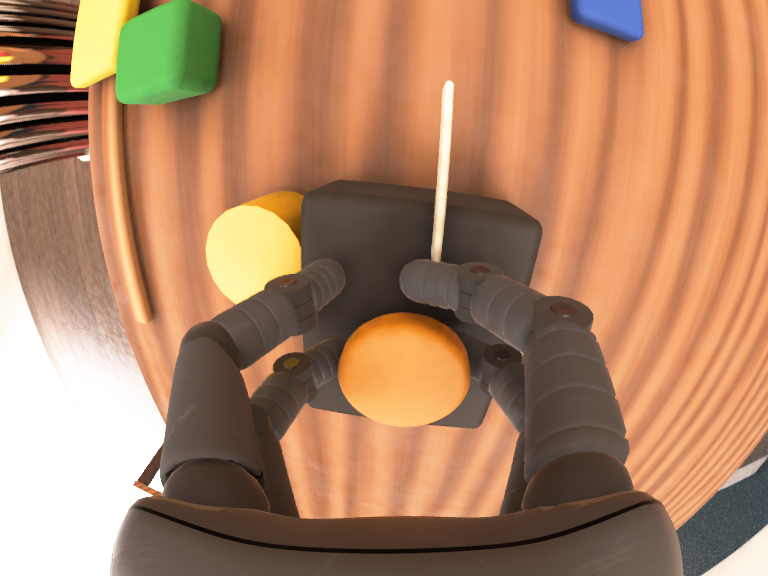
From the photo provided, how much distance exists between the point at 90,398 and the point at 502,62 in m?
3.011

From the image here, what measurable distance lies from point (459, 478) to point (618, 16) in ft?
1.338

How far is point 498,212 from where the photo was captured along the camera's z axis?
134 mm

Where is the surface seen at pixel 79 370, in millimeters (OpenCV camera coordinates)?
(-2220, 601, 1599)

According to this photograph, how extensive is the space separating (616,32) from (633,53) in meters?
0.024

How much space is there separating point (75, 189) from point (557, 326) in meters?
1.871

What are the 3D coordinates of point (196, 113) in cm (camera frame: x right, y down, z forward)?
(-12.8, -11.9, 17.6)

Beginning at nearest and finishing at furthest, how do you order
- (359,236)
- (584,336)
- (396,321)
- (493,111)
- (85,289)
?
(584,336), (396,321), (359,236), (493,111), (85,289)

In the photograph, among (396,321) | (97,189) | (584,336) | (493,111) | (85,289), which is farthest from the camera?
(85,289)

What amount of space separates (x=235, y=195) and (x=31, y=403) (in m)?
3.150

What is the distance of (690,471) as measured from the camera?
29.0 cm

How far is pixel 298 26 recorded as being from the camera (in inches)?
5.88

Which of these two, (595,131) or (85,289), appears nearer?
(595,131)

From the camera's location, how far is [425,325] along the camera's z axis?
0.385 feet

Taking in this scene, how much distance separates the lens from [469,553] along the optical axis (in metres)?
0.025

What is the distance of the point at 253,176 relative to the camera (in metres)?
0.192

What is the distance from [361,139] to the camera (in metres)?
0.177

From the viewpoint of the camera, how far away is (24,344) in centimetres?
140.2

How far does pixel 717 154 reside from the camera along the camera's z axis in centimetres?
14.0

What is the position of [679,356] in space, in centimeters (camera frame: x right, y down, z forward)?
(27.5, 6.4, 21.3)

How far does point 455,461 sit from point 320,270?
0.259m

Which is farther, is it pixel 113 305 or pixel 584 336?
pixel 113 305

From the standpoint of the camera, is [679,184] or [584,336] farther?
[679,184]
